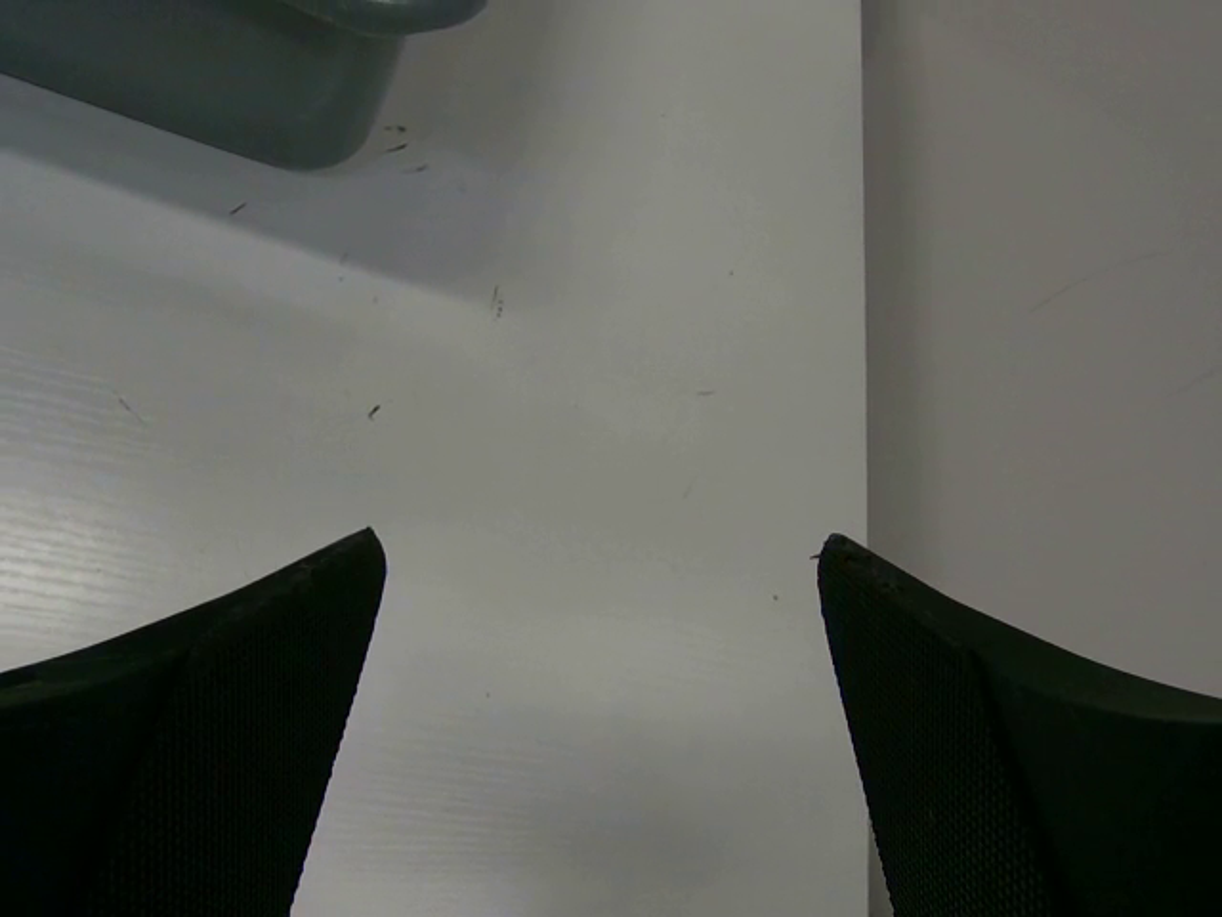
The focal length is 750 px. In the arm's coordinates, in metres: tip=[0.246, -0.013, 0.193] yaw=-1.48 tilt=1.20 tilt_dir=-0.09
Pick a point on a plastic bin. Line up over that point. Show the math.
Plastic bin: pixel (273, 81)
Spot straight below the gripper: (431, 613)
Gap right in the picture ≈ -0.083 m
Gap up in the picture ≈ 0.179 m
Picture right, in the arm's axes = (cos(yaw), sin(yaw)) = (cos(-1.48), sin(-1.48)) = (0.091, -0.996)
Picture up, in the arm's axes = (-sin(yaw), cos(yaw)) = (0.996, 0.091)
Move = gap right × picture right + gap up × picture up = -0.083 × (0.091, -0.996) + 0.179 × (0.996, 0.091) = (0.171, 0.099) m
Goal = tip + move = (0.246, -0.013) + (0.171, 0.099) = (0.417, 0.086) m
Length of the move = √(0.171² + 0.099²) = 0.198 m
Lined up to begin with (within 0.02 m)? 0.198 ≥ 0.02, so no
